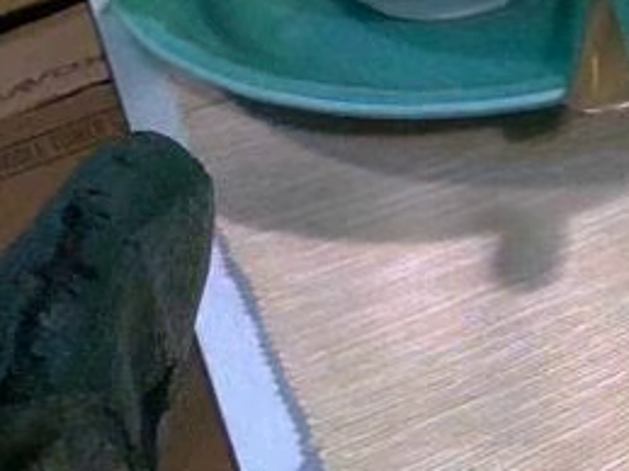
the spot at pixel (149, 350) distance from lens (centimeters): 9
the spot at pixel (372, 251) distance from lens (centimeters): 25
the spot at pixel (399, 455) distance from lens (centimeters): 21
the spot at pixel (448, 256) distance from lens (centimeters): 24
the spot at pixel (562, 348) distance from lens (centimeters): 22
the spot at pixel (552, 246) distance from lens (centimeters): 24
